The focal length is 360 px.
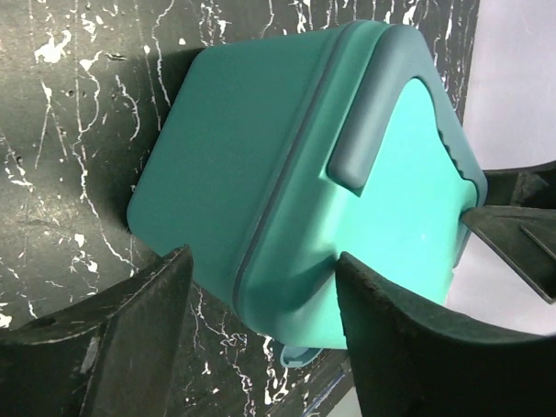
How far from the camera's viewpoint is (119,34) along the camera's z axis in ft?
0.686

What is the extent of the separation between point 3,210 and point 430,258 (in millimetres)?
254

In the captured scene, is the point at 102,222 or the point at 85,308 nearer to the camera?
the point at 85,308

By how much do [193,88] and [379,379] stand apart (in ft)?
0.655

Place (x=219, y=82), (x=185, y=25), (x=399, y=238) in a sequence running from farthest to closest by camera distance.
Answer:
(x=185, y=25), (x=219, y=82), (x=399, y=238)

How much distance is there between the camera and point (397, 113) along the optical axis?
15.8 cm

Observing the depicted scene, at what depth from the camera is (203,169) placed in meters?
0.193

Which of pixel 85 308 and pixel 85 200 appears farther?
pixel 85 200

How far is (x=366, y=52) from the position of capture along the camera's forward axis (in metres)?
0.155

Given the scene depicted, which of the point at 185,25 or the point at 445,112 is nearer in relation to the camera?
the point at 445,112

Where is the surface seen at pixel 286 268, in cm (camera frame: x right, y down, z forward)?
(0.3, 2.3, 14.2)

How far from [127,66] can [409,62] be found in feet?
0.536

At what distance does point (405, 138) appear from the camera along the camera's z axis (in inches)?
6.65

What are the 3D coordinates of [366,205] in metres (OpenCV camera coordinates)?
(0.038, -0.001, 0.157)

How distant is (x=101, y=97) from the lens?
0.691ft

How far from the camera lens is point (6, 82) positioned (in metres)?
0.176

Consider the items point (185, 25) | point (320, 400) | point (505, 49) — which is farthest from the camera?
point (505, 49)

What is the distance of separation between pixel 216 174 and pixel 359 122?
0.251 ft

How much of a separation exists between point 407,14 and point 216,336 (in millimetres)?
426

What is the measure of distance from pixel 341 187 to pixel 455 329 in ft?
0.270

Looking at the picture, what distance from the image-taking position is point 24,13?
0.175 meters

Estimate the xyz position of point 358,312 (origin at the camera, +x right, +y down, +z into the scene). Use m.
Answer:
(0.025, 0.032, 0.111)

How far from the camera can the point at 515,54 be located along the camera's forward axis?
2.008 ft
